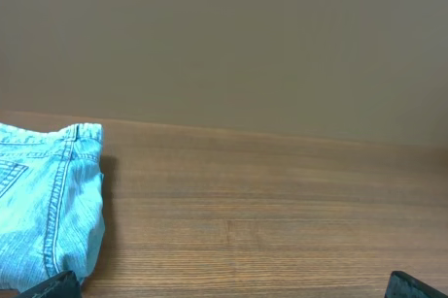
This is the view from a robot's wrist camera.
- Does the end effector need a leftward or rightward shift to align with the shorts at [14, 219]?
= left
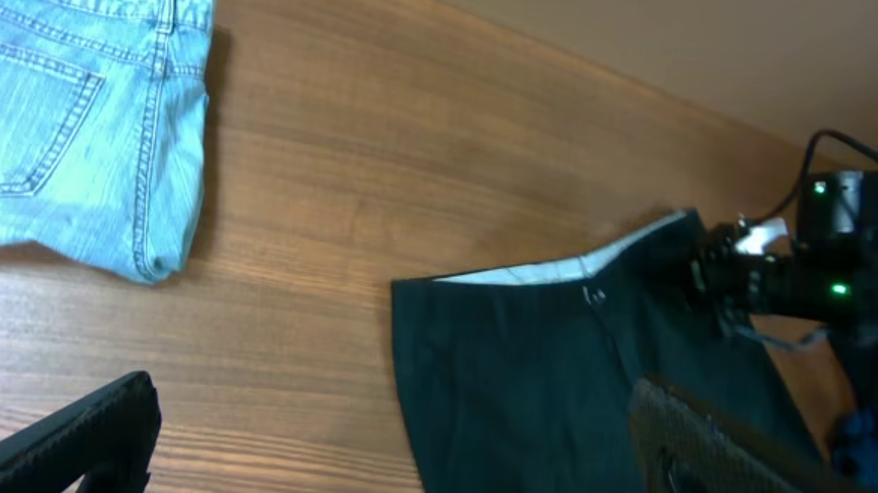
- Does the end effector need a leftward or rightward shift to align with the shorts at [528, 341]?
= right
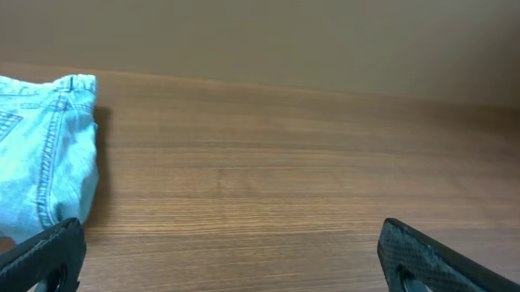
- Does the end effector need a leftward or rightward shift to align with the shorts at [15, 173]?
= left
